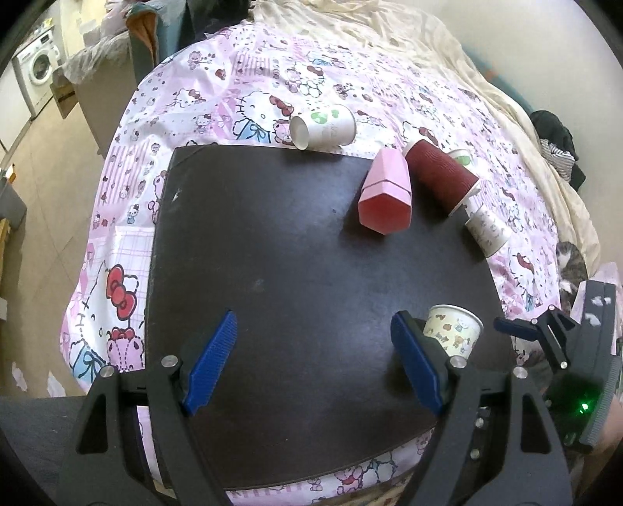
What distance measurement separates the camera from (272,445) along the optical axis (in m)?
0.16

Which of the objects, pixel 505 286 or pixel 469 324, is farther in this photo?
pixel 505 286

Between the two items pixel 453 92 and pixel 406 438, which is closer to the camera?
pixel 406 438

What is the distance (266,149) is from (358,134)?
0.18 metres

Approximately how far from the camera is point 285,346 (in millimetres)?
213

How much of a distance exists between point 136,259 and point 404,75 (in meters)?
0.86

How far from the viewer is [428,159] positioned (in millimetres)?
331

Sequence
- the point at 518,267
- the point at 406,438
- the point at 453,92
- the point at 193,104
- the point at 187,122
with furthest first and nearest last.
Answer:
the point at 453,92 → the point at 518,267 → the point at 193,104 → the point at 187,122 → the point at 406,438

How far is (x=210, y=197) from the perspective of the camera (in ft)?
0.84

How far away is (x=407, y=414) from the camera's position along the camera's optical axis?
0.675 feet

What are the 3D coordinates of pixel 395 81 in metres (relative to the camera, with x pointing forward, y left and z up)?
(0.530, -0.233, 0.476)

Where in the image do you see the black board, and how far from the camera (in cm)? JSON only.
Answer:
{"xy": [273, 273], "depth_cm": 24.1}

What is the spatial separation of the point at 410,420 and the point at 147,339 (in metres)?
0.29

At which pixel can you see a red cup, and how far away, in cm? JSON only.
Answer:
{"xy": [442, 175], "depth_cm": 32.0}

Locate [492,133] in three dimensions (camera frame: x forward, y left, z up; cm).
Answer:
(62.2, -66.3, 42.8)

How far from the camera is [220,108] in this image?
307mm

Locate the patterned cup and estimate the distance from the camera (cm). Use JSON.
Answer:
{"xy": [454, 331], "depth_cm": 19.8}

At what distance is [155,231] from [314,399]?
0.24 meters

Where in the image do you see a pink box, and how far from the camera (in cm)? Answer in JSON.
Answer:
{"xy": [386, 191], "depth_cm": 25.1}

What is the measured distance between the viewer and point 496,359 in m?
0.27

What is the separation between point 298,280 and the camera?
0.25 meters
